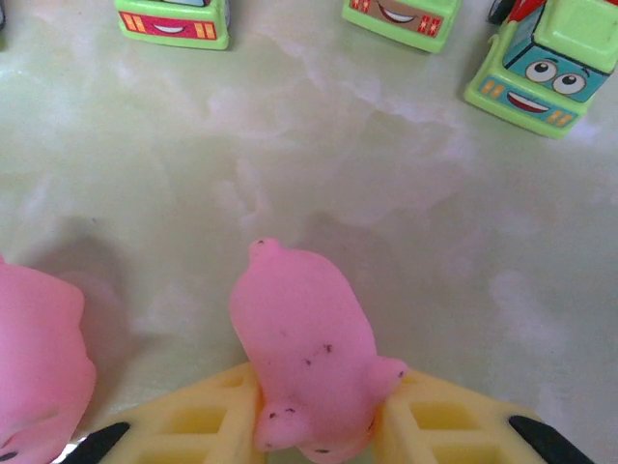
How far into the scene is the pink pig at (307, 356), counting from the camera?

Its depth is about 7.1 cm.

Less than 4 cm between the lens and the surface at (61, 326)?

No

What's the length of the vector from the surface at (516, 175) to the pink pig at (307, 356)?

Roughly 8.0 cm in a straight line.

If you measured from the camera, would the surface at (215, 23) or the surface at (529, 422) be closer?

The surface at (529, 422).

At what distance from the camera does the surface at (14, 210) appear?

That's 10.2 cm.

